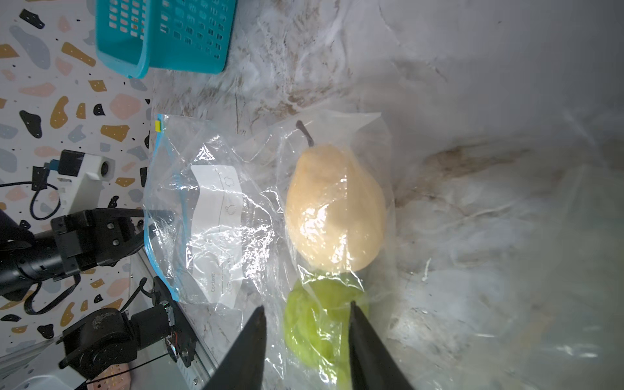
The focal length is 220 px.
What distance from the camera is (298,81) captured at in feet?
0.764

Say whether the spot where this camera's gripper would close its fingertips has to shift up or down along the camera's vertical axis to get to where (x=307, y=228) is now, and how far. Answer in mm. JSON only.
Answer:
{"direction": "up", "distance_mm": 26}

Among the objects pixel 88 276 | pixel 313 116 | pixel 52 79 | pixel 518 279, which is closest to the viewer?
pixel 518 279

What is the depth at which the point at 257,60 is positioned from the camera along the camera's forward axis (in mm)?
273

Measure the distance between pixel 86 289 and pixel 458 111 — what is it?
2.953ft

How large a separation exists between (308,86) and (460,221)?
177 millimetres

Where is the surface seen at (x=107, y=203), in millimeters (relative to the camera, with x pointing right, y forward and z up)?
(-528, 574, -26)

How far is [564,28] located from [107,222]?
44.1 cm

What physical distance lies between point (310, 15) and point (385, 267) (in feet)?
0.780

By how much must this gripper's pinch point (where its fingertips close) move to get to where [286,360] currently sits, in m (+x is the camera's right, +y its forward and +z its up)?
(-0.026, 0.165, -0.135)

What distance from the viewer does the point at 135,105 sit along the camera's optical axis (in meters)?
0.547

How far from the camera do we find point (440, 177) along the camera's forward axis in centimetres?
15.7

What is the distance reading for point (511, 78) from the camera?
132 millimetres

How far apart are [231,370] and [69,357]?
469 mm

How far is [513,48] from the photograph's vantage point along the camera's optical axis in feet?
0.428

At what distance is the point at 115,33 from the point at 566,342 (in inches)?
24.18

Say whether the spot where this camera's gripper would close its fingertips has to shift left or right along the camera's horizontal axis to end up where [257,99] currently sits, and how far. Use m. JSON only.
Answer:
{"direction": "left", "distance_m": 0.063}

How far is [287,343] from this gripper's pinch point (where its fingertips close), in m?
0.108

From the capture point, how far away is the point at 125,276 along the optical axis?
2.186 feet

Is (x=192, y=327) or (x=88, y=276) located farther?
(x=88, y=276)

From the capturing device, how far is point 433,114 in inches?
6.21

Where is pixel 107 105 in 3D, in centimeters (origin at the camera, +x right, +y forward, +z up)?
(-46.9, 51.0, 19.2)

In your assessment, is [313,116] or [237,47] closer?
[313,116]

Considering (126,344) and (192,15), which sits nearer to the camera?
(192,15)

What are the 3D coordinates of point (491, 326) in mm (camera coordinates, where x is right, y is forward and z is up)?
(120, 142, -81)

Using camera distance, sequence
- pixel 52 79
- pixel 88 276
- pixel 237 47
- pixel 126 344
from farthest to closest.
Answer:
pixel 88 276 > pixel 52 79 > pixel 126 344 > pixel 237 47

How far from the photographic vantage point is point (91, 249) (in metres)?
0.266
